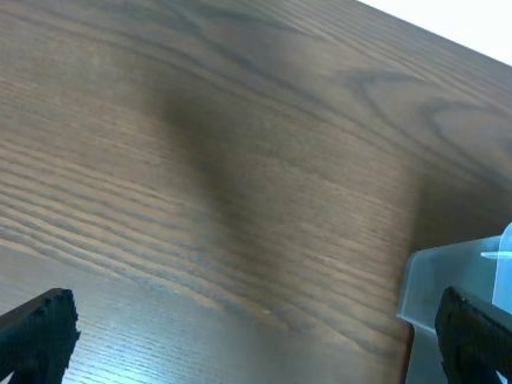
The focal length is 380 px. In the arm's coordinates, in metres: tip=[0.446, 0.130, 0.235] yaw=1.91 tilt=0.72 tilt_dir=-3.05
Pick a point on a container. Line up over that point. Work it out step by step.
Container: pixel (476, 265)
Going straight down, the gripper lands at: (186, 279)
Error right in the image ≈ 0.193 m
Error up in the image ≈ 0.013 m
Image right, in the arm's axes = (cos(yaw), sin(yaw)) = (cos(1.91), sin(1.91)) = (-0.333, 0.943)
Image up, in the arm's axes = (-sin(yaw), cos(yaw)) = (-0.943, -0.333)
Move = error right * image right + error up * image up = 0.193 * (-0.333, 0.943) + 0.013 * (-0.943, -0.333) = (-0.077, 0.178) m
New position = tip + move = (0.446, 0.130) + (-0.077, 0.178) = (0.369, 0.308) m
Length of the move = sqrt((-0.077)^2 + 0.178^2) = 0.194 m
Lined up before the move (within 0.02 m)? 0.194 >= 0.02, so no
